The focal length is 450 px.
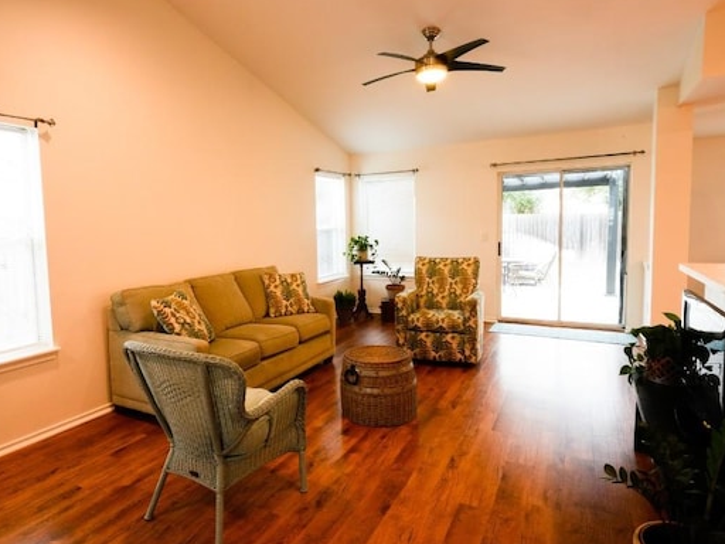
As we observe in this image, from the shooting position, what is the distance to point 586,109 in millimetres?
4678

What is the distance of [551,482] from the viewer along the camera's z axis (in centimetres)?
233

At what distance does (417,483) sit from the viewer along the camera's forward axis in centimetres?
235

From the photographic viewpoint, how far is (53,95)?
2940mm

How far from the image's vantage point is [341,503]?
2191mm

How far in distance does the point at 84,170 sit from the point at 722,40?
4.41 m

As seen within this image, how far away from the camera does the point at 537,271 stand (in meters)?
5.68

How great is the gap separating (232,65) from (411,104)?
189 cm

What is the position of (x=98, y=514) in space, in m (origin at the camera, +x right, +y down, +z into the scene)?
(-1.23, 1.13, 2.14)

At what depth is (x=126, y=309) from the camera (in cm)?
316

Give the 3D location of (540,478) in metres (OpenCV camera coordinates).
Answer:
(0.93, 1.07, 2.37)

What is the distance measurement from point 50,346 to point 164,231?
3.89 feet

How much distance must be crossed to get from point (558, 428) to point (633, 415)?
60 centimetres

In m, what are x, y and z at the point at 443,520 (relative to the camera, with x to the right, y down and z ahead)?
(0.37, 1.12, 2.06)

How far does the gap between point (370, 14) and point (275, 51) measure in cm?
113

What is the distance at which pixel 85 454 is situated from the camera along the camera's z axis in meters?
2.73

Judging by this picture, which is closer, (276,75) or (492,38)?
(492,38)

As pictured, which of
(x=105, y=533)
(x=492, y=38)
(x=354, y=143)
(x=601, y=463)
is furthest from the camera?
(x=354, y=143)

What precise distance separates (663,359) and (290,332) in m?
2.58

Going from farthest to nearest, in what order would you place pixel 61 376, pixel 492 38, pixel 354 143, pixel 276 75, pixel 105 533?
pixel 354 143, pixel 276 75, pixel 492 38, pixel 61 376, pixel 105 533

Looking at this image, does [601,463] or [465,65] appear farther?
[465,65]

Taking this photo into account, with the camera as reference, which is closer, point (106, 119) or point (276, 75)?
point (106, 119)

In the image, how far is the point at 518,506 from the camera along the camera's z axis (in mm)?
2143
